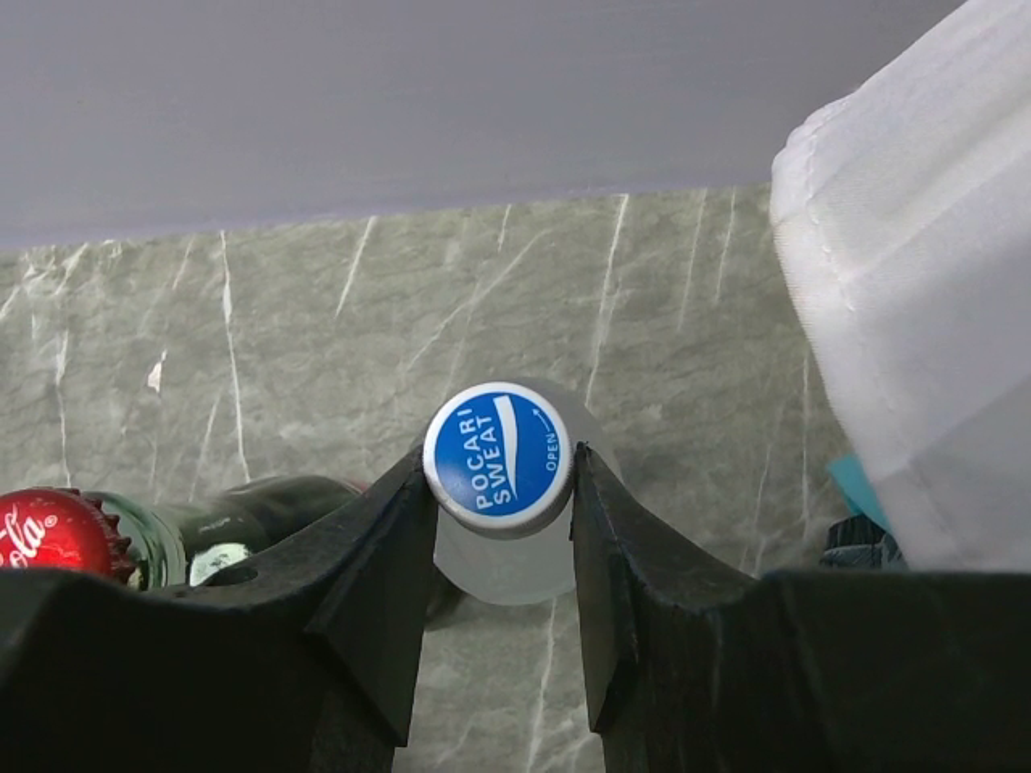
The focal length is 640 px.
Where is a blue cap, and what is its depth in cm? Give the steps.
Pixel: (495, 451)
Opposite edges: (497, 382), (497, 537)
Apparent size = 537 − 382 = 155 px
Actual size ≈ 3.0 cm
Depth = focal length × actual size / apparent size = 640 × 3.0 / 155 = 12.4 cm
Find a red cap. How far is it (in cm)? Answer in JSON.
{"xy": [52, 527], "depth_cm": 8.6}
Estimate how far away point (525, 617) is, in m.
0.31
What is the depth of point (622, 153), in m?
0.34
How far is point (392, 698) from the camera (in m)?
0.10
